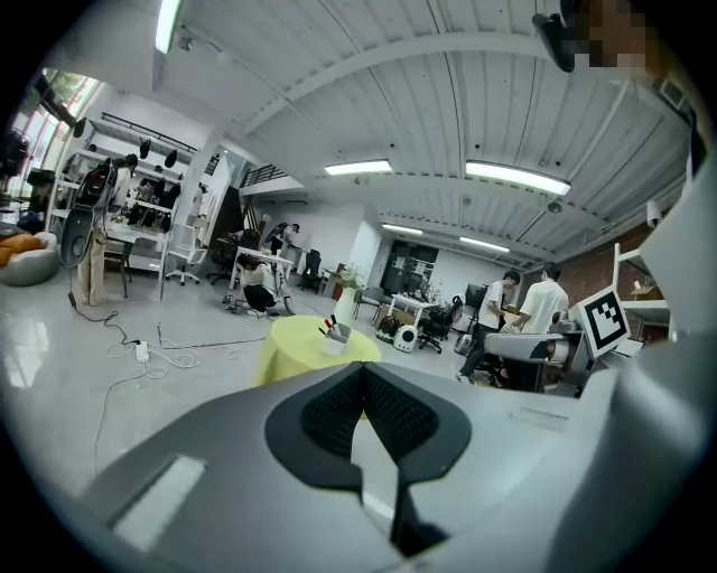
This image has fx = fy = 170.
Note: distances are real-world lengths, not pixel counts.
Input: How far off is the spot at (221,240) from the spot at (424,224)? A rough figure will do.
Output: I'd say 490 cm.
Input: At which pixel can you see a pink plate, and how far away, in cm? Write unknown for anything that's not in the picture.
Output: unknown
